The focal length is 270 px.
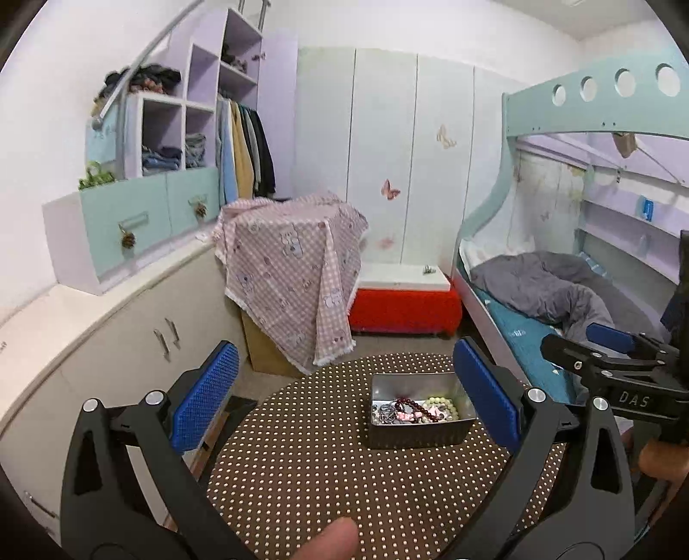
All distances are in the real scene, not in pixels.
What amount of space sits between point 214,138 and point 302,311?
0.893 metres

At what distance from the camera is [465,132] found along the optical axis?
4.720ft

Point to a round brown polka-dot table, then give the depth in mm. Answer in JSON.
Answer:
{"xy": [327, 474], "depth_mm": 264}

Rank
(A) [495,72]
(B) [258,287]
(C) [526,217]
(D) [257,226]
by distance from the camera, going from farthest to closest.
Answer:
(C) [526,217], (A) [495,72], (B) [258,287], (D) [257,226]

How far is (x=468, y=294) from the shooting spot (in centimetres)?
147.3

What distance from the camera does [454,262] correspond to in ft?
5.713

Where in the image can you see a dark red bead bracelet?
(416, 407)

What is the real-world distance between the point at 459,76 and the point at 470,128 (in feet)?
1.244

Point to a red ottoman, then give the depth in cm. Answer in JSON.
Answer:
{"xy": [405, 308], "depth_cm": 152.3}

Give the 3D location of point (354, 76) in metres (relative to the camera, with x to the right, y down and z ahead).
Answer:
(0.051, -1.189, 1.363)

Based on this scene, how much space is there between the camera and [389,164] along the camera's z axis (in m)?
1.570

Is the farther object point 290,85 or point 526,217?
point 526,217

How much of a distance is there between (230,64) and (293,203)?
2.998 feet

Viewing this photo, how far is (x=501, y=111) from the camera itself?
134.4 cm

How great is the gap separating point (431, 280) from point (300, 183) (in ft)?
3.346

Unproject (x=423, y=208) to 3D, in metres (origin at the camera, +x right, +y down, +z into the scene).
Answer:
(0.504, -0.376, 1.656)

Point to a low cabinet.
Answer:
(108, 345)

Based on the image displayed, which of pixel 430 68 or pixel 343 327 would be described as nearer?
pixel 343 327

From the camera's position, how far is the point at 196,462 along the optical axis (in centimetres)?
72.9

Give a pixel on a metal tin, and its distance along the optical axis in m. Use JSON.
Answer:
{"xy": [379, 386], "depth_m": 0.370}

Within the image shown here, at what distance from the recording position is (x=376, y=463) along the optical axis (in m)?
0.280

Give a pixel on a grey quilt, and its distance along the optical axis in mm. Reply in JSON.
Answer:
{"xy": [543, 289], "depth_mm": 1077}

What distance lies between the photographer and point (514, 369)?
0.846m
